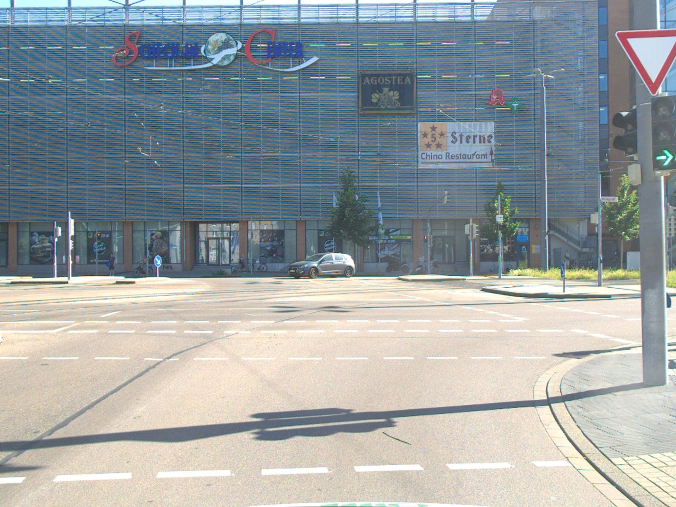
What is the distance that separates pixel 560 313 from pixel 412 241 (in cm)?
4595

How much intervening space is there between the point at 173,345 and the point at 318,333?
9.24ft

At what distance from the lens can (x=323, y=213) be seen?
62439 millimetres

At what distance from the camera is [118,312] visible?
16688 mm

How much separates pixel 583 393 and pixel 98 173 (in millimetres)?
61333

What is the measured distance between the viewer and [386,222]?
6301cm

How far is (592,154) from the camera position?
68.0 m

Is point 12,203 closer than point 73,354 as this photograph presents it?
No

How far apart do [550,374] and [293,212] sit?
54128mm

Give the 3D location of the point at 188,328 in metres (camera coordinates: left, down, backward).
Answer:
(2.92, 1.39, -13.32)

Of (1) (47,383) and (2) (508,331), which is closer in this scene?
(1) (47,383)

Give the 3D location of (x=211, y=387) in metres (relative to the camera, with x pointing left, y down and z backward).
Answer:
(1.45, 1.47, -7.82)

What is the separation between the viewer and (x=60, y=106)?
66397 mm

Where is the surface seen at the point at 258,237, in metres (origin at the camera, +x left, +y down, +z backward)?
(7.40, -1.44, -63.28)

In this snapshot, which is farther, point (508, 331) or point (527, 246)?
point (527, 246)

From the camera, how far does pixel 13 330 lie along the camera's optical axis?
42.0 feet

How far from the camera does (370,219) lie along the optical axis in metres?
54.7

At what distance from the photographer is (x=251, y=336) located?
12.2 metres

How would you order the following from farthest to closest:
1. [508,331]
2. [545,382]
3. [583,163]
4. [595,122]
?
[595,122]
[583,163]
[508,331]
[545,382]

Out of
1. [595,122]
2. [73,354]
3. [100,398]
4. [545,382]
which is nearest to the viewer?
[100,398]

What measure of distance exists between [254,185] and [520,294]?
138 feet

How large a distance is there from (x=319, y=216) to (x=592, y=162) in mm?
25365

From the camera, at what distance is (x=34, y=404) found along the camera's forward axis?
6821mm
